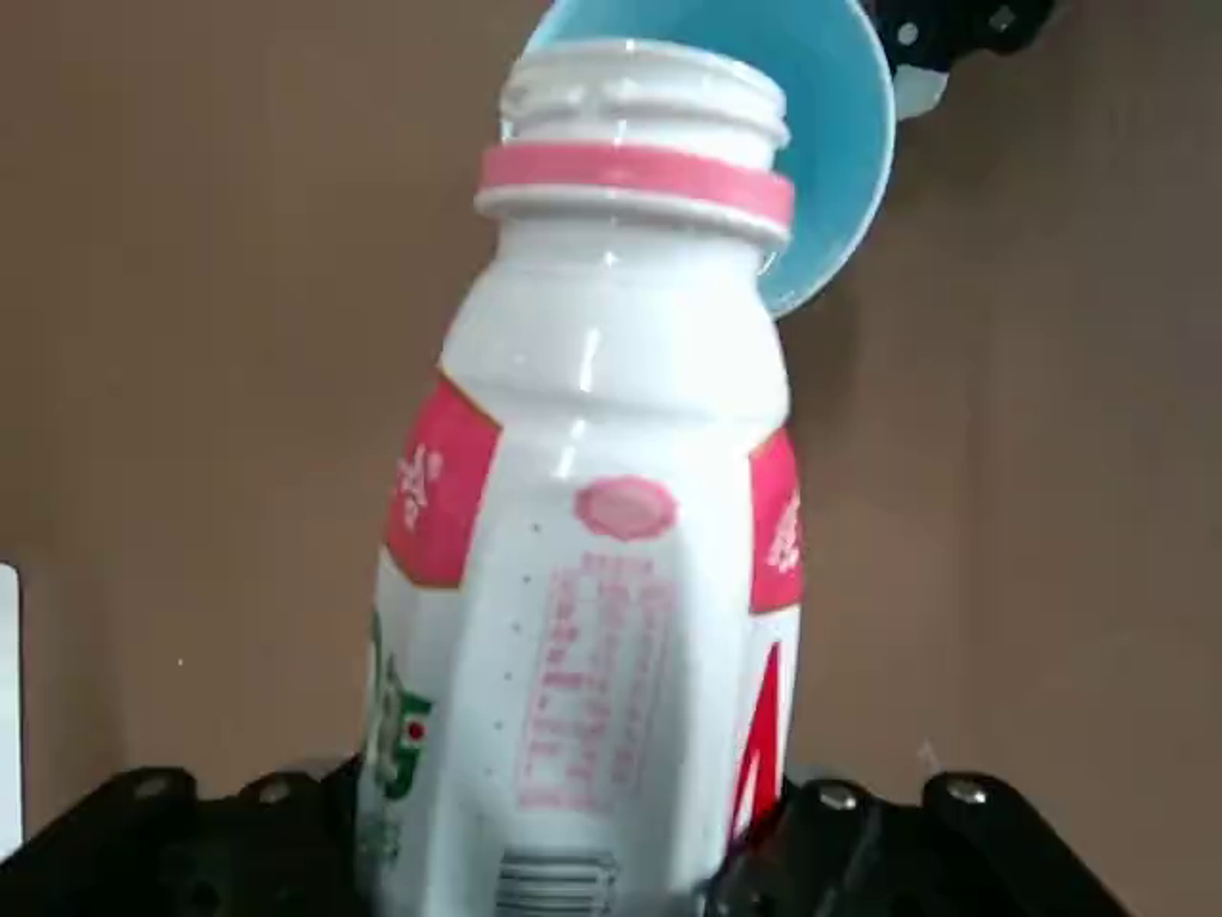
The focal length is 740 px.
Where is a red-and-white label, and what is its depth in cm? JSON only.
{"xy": [451, 440], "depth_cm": 8.7}
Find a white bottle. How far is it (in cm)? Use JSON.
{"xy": [592, 572], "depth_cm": 8.3}
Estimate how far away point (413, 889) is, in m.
0.09
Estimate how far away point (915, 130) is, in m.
0.21
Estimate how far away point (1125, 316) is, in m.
0.21
